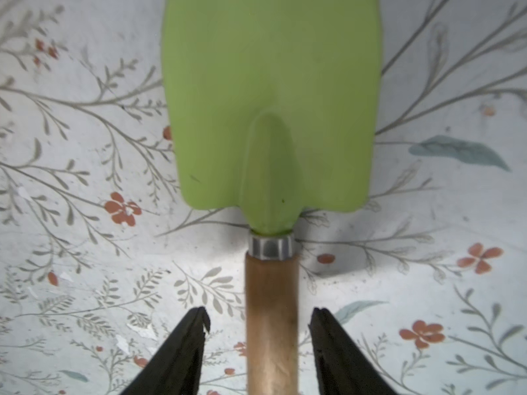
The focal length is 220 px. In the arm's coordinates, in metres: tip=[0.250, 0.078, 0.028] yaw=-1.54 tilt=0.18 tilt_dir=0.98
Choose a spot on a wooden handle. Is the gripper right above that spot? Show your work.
Wooden handle: at (280, 321)
Spot straight below the gripper: (261, 319)
Error right in the image ≈ 0.008 m
Error up in the image ≈ 0.005 m
Image right, in the arm's axes = (cos(yaw), sin(yaw)) = (cos(-1.54), sin(-1.54)) = (0.031, -1.000)
Image up, in the arm's axes = (-sin(yaw), cos(yaw)) = (1.000, 0.031)
Move = error right · image right + error up · image up = 0.008 · (0.031, -1.000) + 0.005 · (1.000, 0.031) = (0.005, -0.008) m
Target = tip + move = (0.250, 0.078) + (0.005, -0.008) = (0.255, 0.070) m
Distance to move = √(0.005² + (-0.008)²) = 0.009 m
Lined up (within 0.02 m)? 0.009 < 0.02, so yes
